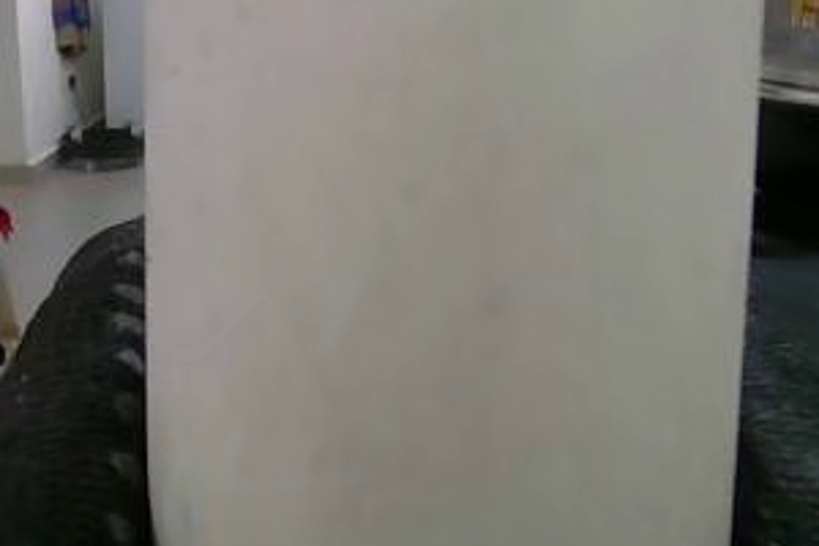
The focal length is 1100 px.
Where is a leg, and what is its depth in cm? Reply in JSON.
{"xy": [462, 126], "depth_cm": 5.4}
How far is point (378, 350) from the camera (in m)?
0.055
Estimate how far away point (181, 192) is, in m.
0.060
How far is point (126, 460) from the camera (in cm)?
6.3
